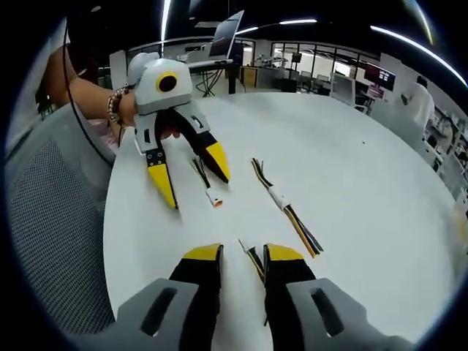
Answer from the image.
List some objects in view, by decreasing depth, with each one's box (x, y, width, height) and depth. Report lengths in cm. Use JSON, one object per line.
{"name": "computer monitor", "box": [292, 53, 10, 10], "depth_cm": 323.0}
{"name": "wire bundle", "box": [192, 158, 19, 31], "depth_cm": 23.0}
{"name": "wire bundle", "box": [252, 158, 72, 99], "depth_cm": 13.8}
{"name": "wire bundle", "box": [238, 238, 27, 46], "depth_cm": 13.6}

